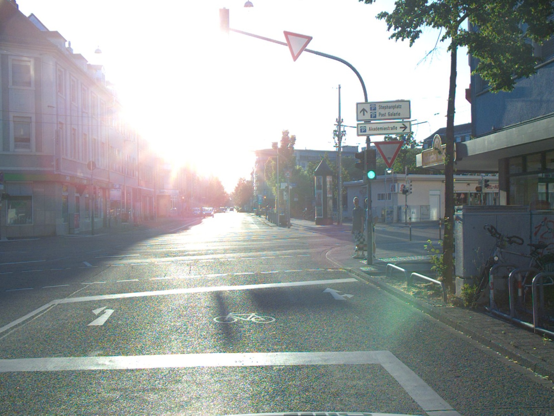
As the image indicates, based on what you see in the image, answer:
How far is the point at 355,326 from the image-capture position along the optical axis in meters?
7.46

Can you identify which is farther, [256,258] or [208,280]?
[256,258]

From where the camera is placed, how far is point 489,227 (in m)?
8.31

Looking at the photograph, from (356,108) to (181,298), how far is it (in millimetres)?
8130

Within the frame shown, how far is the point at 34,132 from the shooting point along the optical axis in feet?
115

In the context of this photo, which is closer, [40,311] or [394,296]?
[40,311]

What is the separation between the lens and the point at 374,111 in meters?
15.5

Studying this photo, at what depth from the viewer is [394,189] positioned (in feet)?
161

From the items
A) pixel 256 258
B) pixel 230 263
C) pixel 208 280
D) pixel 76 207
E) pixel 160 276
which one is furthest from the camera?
pixel 76 207

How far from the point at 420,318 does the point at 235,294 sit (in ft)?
12.0

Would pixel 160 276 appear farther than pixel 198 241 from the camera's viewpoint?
No

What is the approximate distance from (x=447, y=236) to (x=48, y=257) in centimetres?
1408

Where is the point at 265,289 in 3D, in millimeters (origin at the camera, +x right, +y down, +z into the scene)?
(-223, 1505, 10851)

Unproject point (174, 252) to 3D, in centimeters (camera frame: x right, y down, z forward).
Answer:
(-363, 151, 1999)

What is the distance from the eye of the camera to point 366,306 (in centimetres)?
917

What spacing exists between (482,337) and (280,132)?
47.5 metres

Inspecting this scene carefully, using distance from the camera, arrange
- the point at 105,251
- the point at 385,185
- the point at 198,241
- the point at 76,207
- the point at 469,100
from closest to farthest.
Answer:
the point at 469,100
the point at 105,251
the point at 198,241
the point at 76,207
the point at 385,185

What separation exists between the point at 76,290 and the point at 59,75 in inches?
1187

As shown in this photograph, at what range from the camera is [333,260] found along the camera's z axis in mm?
17012

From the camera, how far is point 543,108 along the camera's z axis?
14840 millimetres

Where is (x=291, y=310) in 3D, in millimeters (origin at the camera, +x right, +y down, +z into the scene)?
(219, 1515, 8681)

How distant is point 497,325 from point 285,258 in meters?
11.2

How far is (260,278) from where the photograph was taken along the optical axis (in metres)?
12.7
